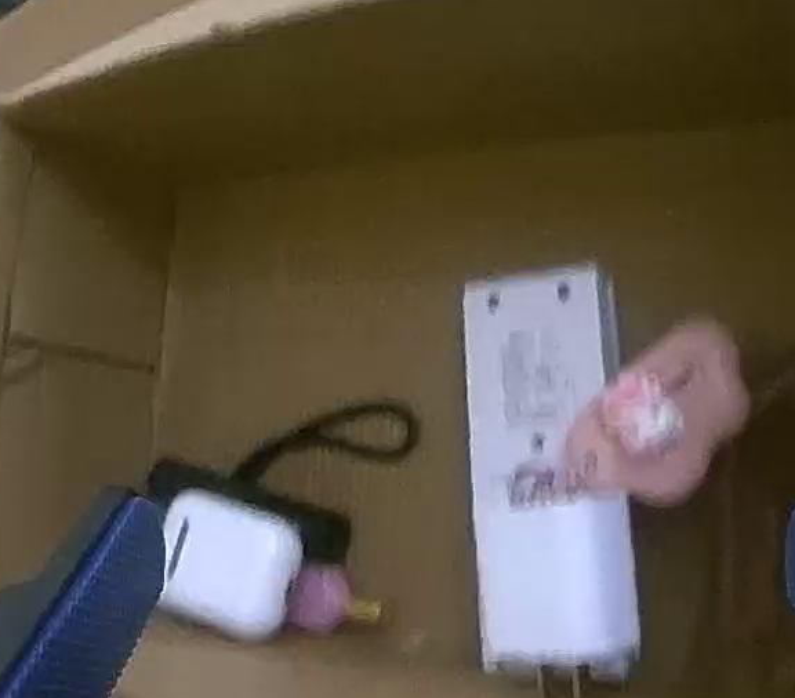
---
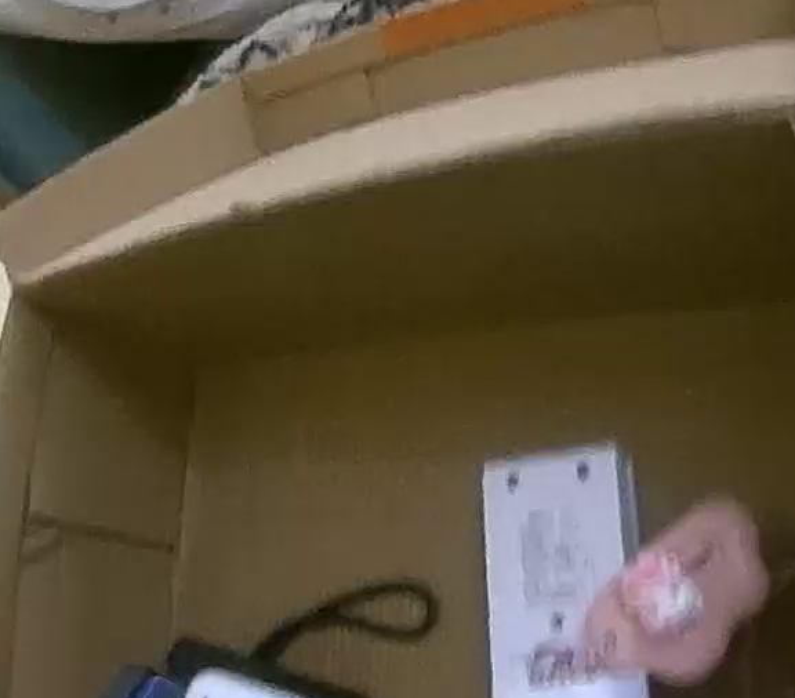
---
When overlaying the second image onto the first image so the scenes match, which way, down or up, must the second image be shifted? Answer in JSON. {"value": "up"}
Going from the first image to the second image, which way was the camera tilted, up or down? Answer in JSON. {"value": "up"}
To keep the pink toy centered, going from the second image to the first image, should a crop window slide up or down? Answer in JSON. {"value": "up"}
